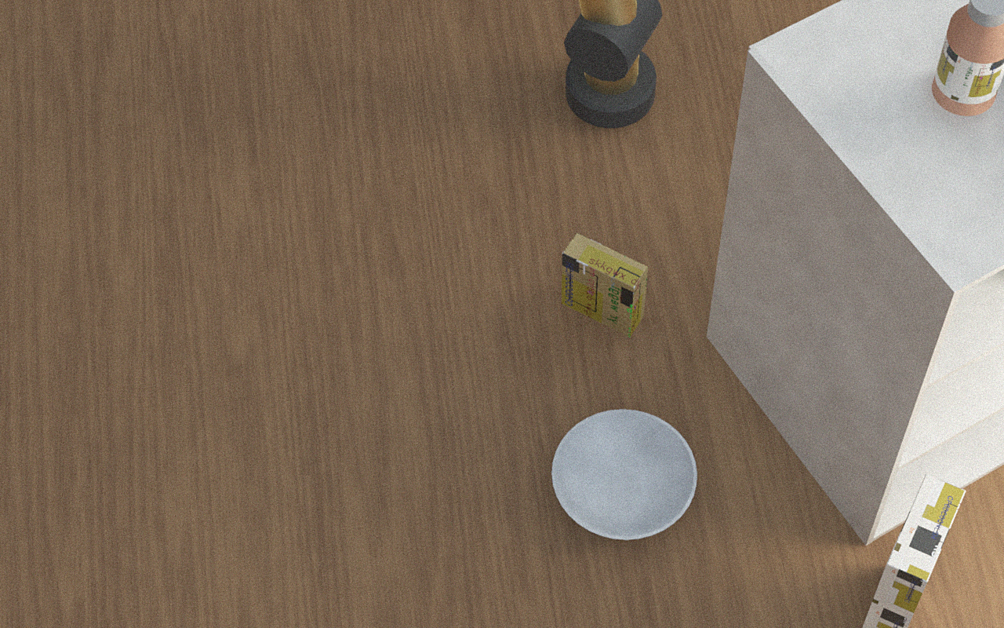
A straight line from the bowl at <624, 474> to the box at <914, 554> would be 0.33 metres long.
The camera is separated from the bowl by 1.78 metres.
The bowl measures 0.13 metres across.
